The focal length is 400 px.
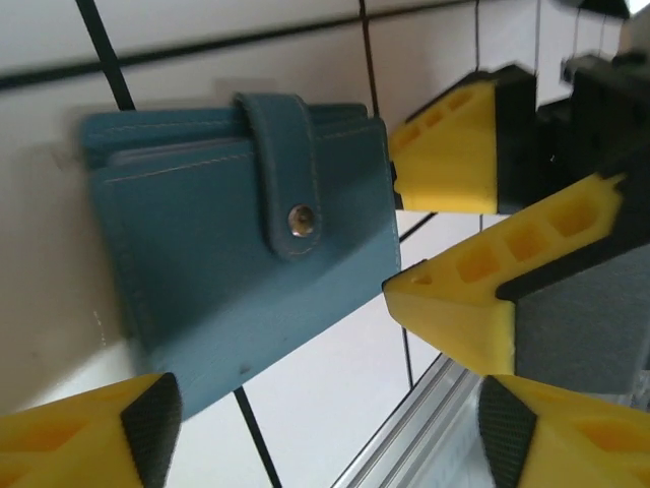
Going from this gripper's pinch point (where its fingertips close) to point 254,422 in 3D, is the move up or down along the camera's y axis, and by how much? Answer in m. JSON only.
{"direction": "down", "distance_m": 0.033}

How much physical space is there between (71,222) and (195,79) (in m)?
0.050

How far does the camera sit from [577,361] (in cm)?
10.1

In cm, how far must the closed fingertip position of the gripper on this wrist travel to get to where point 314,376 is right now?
8.2

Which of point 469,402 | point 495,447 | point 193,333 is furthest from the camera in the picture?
point 469,402

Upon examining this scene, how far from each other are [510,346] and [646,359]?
0.037 metres

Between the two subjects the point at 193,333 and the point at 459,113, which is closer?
the point at 193,333

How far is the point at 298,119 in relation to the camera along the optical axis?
0.120 meters

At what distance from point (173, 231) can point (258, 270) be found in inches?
1.13

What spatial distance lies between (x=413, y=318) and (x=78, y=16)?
0.367 feet

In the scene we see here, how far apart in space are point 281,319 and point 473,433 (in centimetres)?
29.3

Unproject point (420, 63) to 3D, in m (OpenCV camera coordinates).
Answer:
(0.046, -0.086, 0.187)

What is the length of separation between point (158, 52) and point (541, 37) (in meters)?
0.298

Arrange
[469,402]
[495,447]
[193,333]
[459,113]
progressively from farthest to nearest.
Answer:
[469,402], [459,113], [193,333], [495,447]

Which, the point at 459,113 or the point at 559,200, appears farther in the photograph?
the point at 459,113

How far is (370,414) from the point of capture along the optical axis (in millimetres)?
215

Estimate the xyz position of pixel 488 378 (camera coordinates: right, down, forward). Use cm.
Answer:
(3.7, 3.0, 9.0)

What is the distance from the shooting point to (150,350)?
0.102 meters

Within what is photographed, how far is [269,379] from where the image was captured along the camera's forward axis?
0.153 metres

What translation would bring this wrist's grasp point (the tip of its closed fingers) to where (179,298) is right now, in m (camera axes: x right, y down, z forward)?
(-0.039, -0.021, 0.011)

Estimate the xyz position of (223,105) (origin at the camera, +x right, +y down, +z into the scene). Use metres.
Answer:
(-0.029, -0.042, 0.118)

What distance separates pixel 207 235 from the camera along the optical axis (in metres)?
0.108

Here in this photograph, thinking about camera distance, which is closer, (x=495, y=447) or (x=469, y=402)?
(x=495, y=447)

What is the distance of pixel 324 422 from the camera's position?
7.30 inches

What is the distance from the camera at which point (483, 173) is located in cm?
16.5

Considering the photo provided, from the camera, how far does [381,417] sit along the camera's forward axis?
0.224 m

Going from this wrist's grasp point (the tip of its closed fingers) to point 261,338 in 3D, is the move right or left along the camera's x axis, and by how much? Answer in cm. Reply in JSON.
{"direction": "left", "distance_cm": 2.1}
